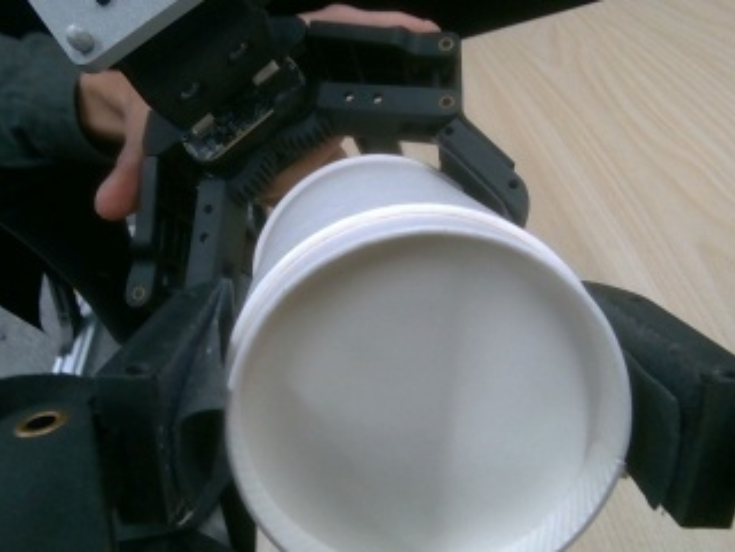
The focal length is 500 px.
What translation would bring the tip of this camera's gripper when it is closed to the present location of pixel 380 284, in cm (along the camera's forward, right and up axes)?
(-4.1, -0.4, 0.5)

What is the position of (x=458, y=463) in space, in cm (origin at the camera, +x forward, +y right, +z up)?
(7.8, 1.4, -2.9)

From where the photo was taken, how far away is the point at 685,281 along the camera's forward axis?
0.822ft

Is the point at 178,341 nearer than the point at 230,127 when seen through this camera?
Yes

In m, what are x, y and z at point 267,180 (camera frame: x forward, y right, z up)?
(0.174, -0.035, 0.033)

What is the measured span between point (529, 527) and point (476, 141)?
112mm

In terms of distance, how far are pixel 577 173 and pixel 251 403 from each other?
29.3 cm

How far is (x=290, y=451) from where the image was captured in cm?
7.7

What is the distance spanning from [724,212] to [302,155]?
236 millimetres

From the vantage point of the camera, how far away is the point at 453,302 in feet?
0.238

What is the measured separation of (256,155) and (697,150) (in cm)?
27.6

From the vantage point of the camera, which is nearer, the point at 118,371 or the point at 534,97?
the point at 118,371

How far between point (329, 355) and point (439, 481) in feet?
0.088

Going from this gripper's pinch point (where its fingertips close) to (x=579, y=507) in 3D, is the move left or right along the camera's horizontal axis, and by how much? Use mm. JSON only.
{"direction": "right", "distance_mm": 27}

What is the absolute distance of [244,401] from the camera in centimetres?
7.4

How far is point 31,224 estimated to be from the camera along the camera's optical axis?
373mm

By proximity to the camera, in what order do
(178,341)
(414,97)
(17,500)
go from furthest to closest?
(414,97) → (178,341) → (17,500)

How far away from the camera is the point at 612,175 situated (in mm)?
307

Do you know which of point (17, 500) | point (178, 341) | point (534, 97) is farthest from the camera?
point (534, 97)

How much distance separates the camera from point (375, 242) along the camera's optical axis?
68 mm

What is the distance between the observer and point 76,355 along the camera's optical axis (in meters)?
1.138

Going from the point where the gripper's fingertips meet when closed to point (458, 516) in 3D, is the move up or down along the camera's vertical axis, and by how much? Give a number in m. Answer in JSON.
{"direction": "down", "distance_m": 0.032}

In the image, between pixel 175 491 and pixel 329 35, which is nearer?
pixel 175 491

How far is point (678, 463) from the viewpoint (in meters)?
0.072

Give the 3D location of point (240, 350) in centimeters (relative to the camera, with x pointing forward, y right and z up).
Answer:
(7.2, -1.8, -1.1)

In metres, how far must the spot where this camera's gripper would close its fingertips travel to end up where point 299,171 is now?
0.091

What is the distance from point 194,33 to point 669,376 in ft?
0.454
